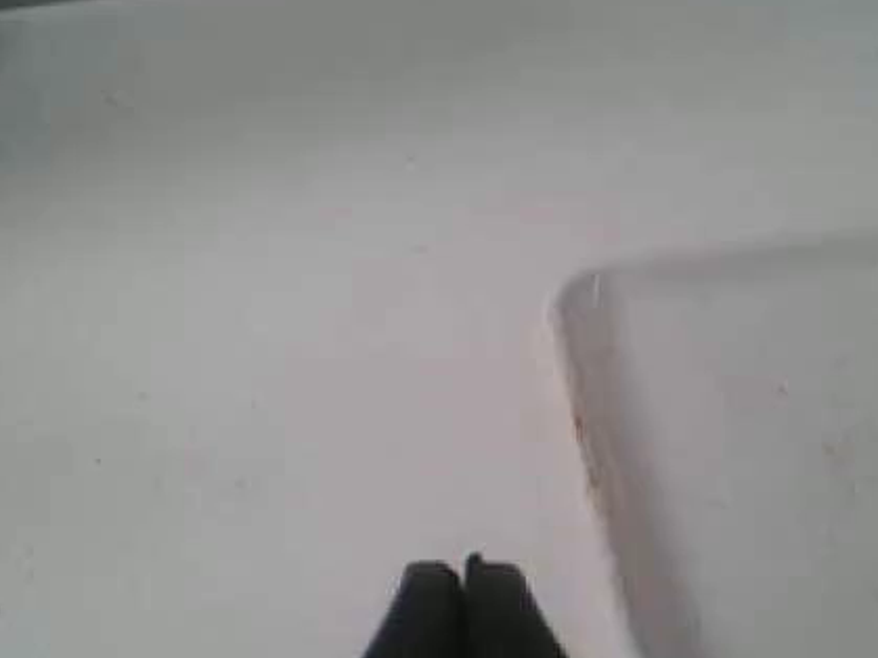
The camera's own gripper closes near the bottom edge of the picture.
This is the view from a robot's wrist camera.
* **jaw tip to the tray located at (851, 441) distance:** 0.235 m
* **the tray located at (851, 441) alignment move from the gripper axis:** 0.122 m right / 0.063 m down
